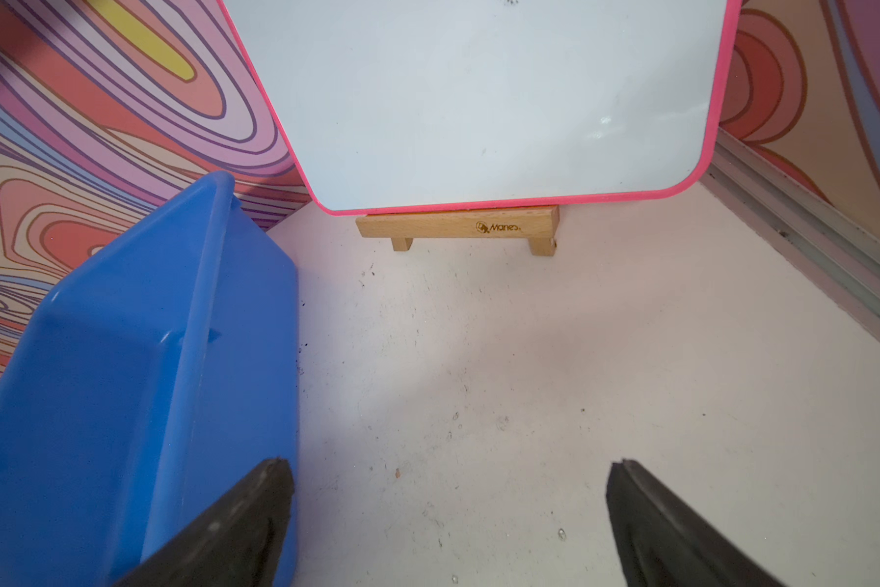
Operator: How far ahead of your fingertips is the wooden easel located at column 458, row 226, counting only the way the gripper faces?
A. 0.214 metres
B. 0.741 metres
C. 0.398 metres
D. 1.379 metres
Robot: A
